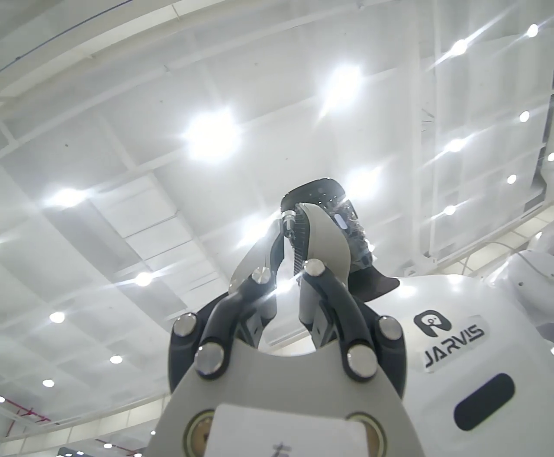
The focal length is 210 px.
**Depth of the spot at pixel column 226, row 263 from the viewer?**
about 451 cm

**From the camera, how far is the spot at pixel column 366, row 292?**
about 34 cm

**From where this photo was taken, how far away is the spot at pixel column 209, row 189?**
about 370 cm

**Between the spot at pixel column 226, row 263 and the spot at pixel column 480, row 234, what's the distance?**
about 609 cm

**How far into the scene is the spot at pixel column 480, row 234, counting from the camera?**
about 497 cm

